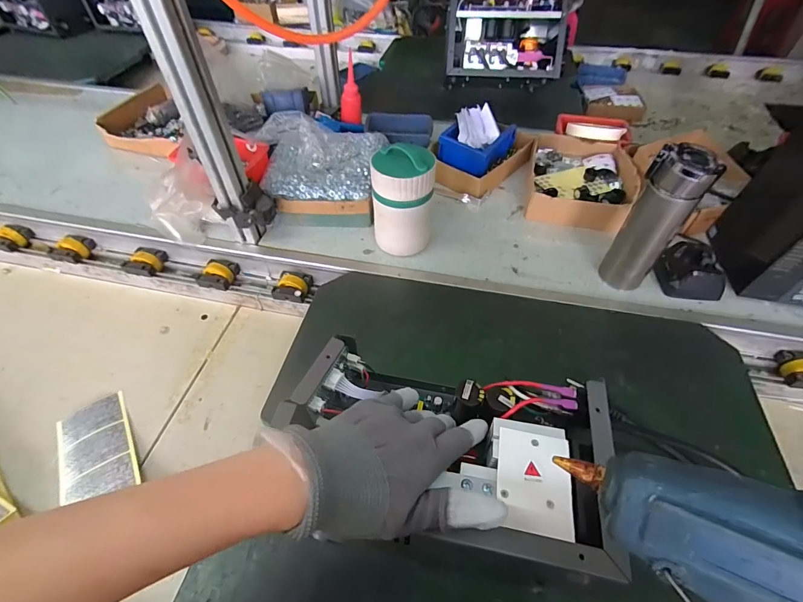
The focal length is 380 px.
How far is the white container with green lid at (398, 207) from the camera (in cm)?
59.1
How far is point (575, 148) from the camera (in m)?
0.723
